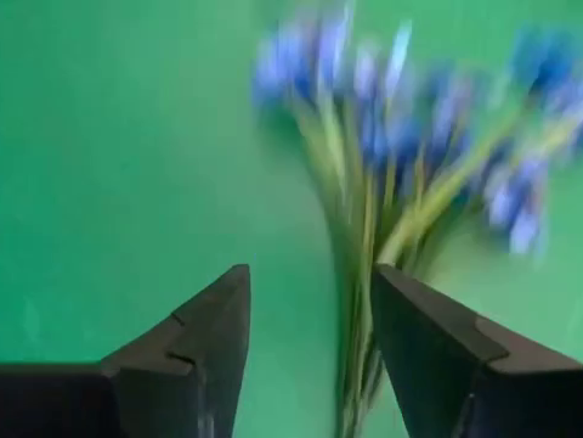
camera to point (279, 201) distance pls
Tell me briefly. 203mm or so.
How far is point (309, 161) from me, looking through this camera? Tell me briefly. Estimated at 205mm.
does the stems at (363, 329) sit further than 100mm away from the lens Yes.
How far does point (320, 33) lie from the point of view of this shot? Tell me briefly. About 210mm.
